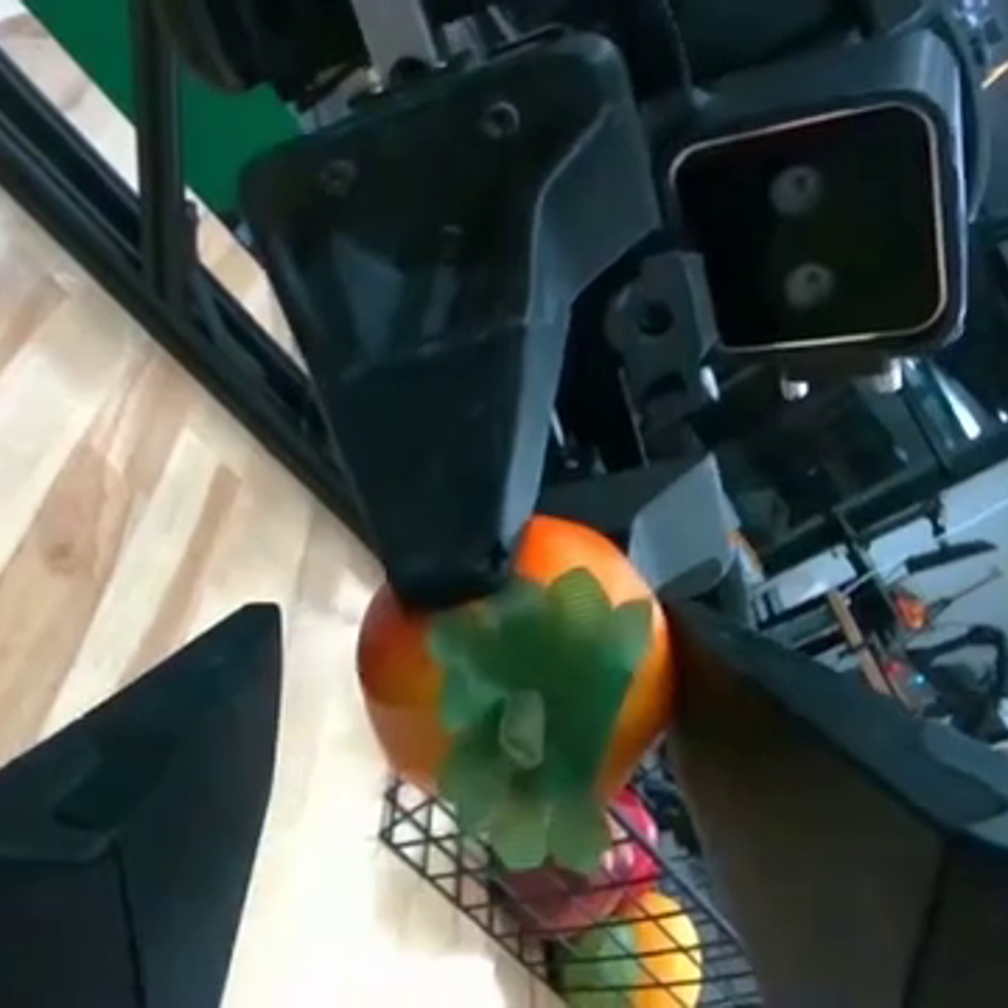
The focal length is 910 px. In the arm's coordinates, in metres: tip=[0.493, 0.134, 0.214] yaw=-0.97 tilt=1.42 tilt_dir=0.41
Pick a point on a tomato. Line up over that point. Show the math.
Tomato: at (567, 547)
Where the gripper would land: (492, 649)
Offset right in the picture ≈ -0.010 m, after correcting for the viewing angle (in raw pixels, the point is right of the landing spot)
Offset up in the picture ≈ -0.004 m
Picture right, in the arm's axes = (cos(yaw), sin(yaw)) = (cos(-0.97), sin(-0.97)) = (0.565, -0.825)
Picture up, in the arm's axes = (-sin(yaw), cos(yaw)) = (0.825, 0.565)
Move = offset right * picture right + offset up * picture up = -0.010 * (0.565, -0.825) + (-0.004) * (0.825, 0.565) = (-0.009, 0.006) m
New position = tip + move = (0.493, 0.134) + (-0.009, 0.006) = (0.484, 0.140) m
Length of the move = sqrt((-0.009)^2 + 0.006^2) = 0.011 m
Already lined up (within 0.02 m)? 0.011 < 0.02, so yes
